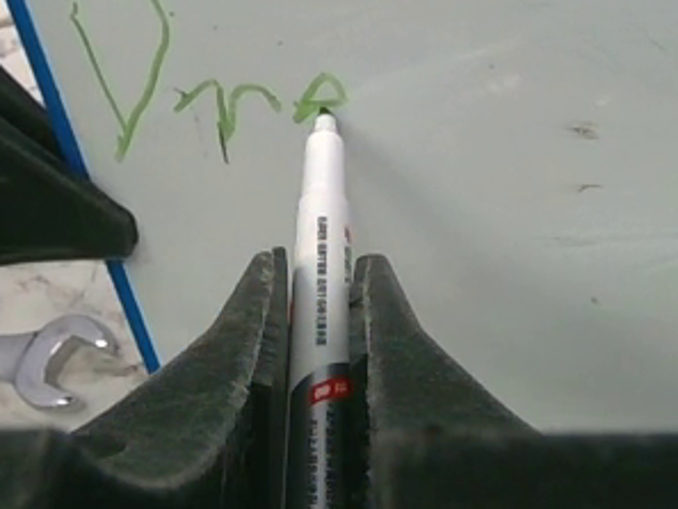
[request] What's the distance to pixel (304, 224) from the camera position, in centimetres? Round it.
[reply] Roughly 16 centimetres.
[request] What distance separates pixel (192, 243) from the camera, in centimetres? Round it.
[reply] 24 centimetres.
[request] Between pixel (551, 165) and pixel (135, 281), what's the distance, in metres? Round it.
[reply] Around 0.13 metres, point to point.
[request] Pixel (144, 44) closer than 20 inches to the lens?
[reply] yes
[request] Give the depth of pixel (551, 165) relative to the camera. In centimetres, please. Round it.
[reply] About 18 centimetres from the camera.
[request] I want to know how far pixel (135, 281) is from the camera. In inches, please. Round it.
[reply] 10 inches or so.
